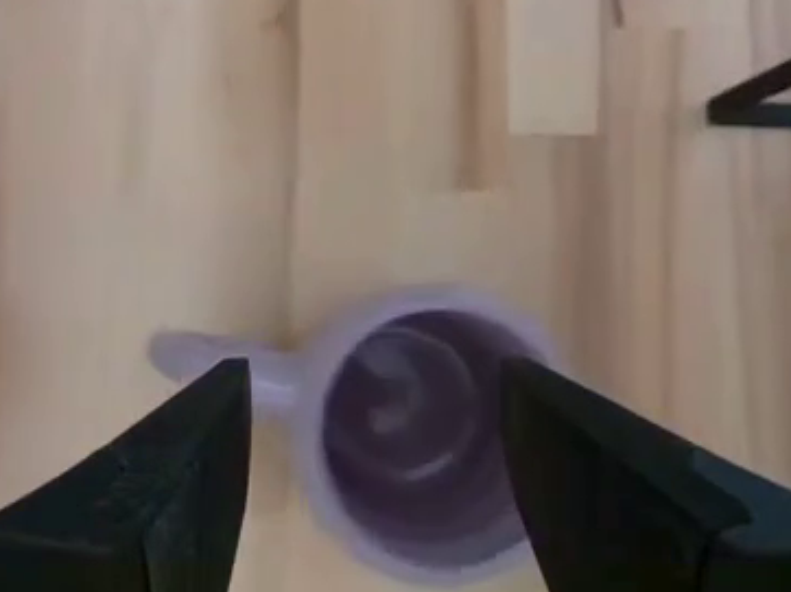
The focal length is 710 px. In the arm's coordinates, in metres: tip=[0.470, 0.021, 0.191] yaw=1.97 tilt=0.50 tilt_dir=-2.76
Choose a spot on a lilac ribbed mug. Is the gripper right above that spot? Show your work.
Lilac ribbed mug: at (387, 398)
Spot straight below the gripper: (337, 369)
Gap right in the image ≈ 0.019 m
Gap up in the image ≈ -0.011 m
Image right, in the arm's axes = (cos(yaw), sin(yaw)) = (cos(1.97), sin(1.97)) = (-0.389, 0.921)
Image up, in the arm's axes = (-sin(yaw), cos(yaw)) = (-0.921, -0.389)
Move = gap right × image right + gap up × image up = 0.019 × (-0.389, 0.921) + (-0.011) × (-0.921, -0.389) = (0.003, 0.022) m
Goal = tip + move = (0.470, 0.021) + (0.003, 0.022) = (0.473, 0.043) m
Length of the move = √(0.003² + 0.022²) = 0.022 m
Lined up (within 0.02 m)? 0.022 ≥ 0.02, so no
